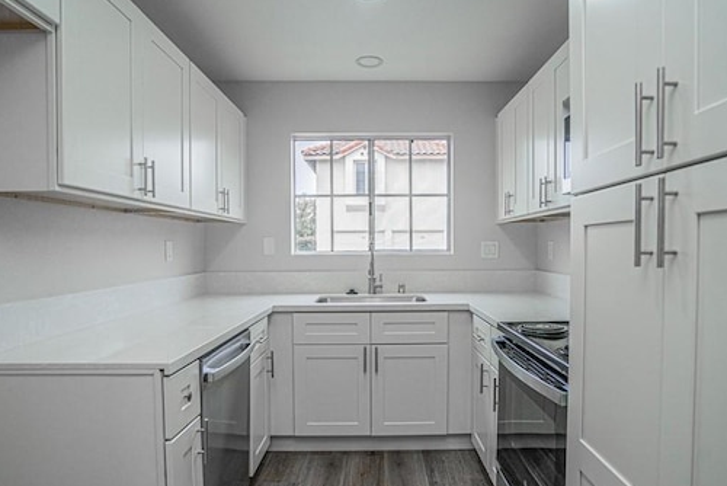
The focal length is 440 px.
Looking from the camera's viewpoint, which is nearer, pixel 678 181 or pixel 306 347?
pixel 678 181

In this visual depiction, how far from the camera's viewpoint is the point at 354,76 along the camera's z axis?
10.2 feet

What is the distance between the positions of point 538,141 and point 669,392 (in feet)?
5.93

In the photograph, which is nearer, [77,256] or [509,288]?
[77,256]

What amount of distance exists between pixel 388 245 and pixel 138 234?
5.77ft

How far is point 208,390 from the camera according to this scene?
5.24ft

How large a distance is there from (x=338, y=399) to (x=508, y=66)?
2.39m

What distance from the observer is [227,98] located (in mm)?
2940

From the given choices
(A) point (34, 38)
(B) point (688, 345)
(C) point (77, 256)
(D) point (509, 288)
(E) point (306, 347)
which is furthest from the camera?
(D) point (509, 288)

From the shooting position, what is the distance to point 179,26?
7.65ft

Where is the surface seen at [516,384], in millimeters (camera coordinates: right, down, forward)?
(570, 529, 1695)

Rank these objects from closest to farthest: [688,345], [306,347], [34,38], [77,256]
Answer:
[688,345] < [34,38] < [77,256] < [306,347]

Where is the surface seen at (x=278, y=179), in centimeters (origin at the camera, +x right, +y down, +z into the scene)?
(-63, -47, 324)

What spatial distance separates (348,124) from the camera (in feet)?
10.6

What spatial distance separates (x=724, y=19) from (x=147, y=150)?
177 centimetres

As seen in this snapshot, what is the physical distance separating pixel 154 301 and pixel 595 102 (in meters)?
2.29

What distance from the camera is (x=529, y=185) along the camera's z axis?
98.8 inches

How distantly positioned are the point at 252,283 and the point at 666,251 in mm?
2781

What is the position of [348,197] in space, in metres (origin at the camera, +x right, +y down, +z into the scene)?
(-0.12, -0.35, 3.38)

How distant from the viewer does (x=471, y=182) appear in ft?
10.8

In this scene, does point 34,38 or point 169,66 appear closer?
point 34,38

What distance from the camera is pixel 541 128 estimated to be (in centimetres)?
233

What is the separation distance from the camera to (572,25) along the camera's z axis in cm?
113
